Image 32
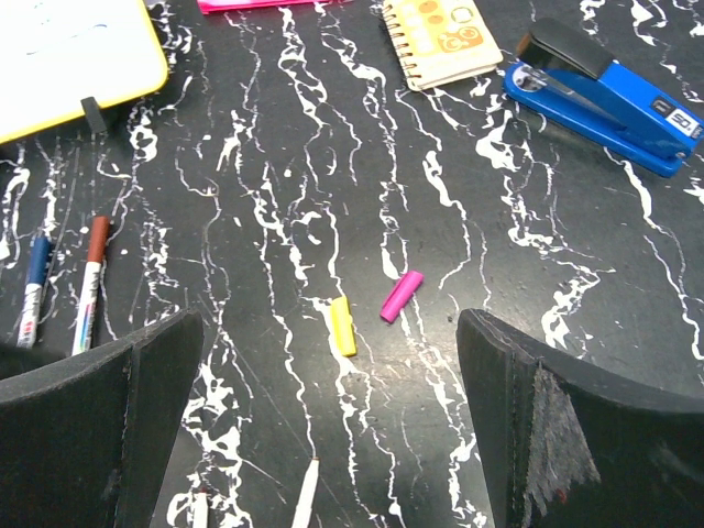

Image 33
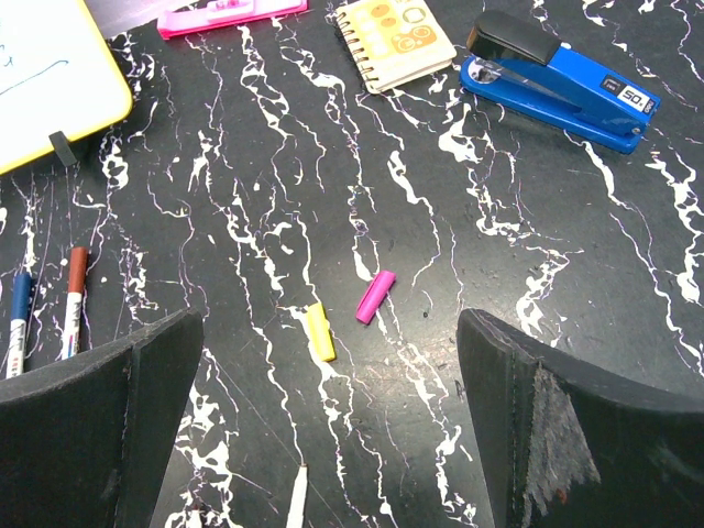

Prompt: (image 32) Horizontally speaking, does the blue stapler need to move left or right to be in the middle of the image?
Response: left

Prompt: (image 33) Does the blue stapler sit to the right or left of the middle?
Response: right

